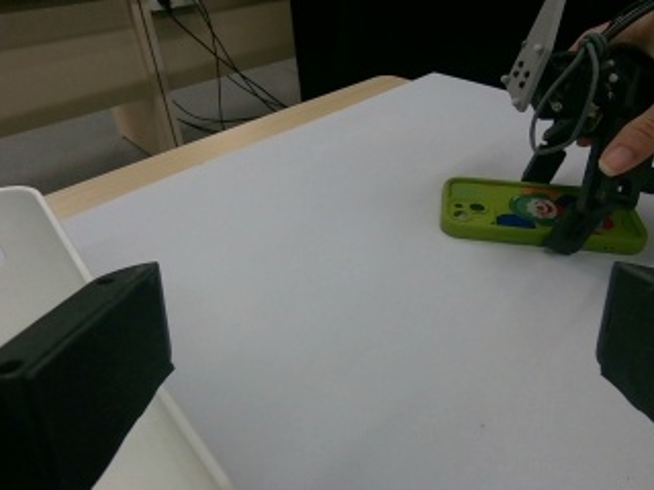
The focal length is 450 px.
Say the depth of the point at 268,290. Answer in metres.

0.308 metres

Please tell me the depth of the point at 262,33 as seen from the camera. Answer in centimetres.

176.6 centimetres

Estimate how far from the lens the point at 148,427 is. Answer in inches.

8.8 inches

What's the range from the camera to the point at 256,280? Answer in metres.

0.316 metres

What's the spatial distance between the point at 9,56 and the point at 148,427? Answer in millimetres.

1538 millimetres

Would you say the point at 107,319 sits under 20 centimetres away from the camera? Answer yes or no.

yes

